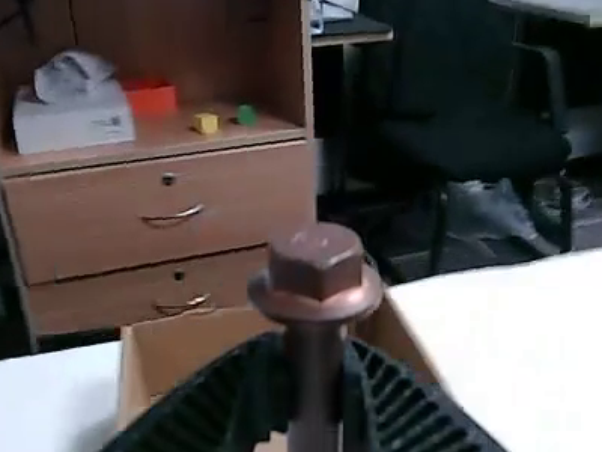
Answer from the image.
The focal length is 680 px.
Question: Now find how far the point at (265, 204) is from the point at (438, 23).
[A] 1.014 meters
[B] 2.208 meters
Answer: A

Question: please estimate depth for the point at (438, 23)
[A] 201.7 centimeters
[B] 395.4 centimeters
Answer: A

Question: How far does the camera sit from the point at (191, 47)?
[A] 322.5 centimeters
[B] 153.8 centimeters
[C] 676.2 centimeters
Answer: B

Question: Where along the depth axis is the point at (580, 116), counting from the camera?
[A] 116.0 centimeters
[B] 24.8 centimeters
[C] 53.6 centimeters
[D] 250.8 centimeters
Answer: D

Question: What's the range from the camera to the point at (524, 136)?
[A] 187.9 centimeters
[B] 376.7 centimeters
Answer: A

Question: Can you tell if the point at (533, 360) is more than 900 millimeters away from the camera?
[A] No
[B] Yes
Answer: A

